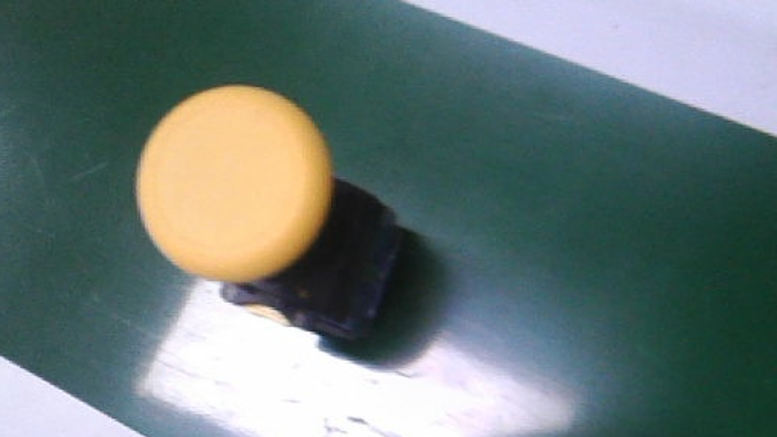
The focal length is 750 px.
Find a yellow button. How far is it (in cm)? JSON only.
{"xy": [232, 174], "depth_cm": 13.3}
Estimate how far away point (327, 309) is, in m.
0.170
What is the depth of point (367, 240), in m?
0.179
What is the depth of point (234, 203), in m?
0.132
